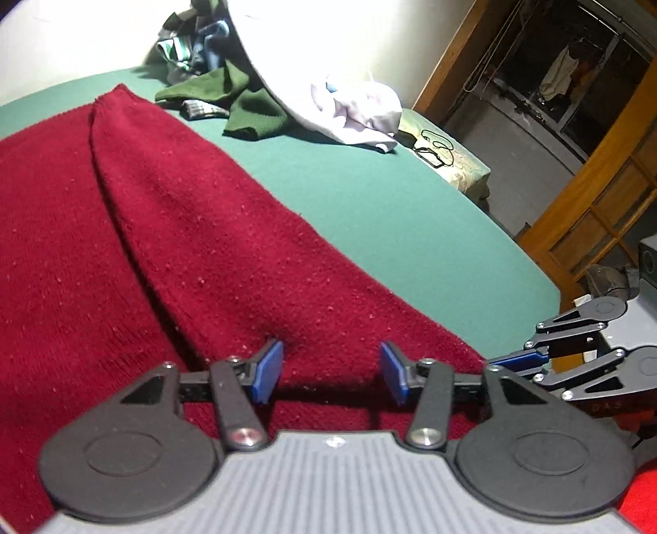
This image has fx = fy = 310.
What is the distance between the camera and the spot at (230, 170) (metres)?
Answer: 0.238 m
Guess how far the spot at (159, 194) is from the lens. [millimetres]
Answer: 199 mm
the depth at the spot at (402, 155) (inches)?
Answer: 18.1 in
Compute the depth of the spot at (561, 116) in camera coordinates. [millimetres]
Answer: 1536 mm
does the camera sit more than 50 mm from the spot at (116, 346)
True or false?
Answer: true
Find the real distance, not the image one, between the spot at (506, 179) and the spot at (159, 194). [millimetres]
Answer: 2470 mm
